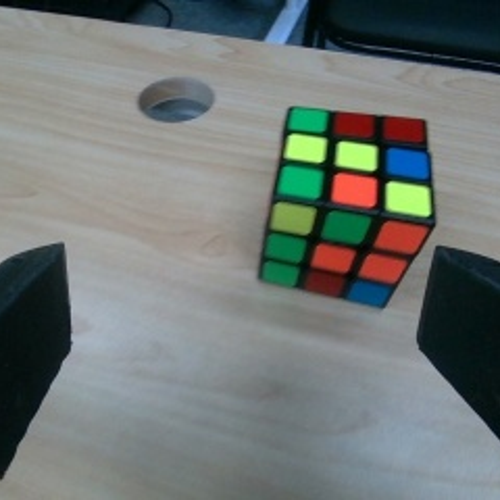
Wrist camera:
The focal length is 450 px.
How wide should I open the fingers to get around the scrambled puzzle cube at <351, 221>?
approx. 0.054 m

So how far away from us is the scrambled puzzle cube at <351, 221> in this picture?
approx. 0.156 m

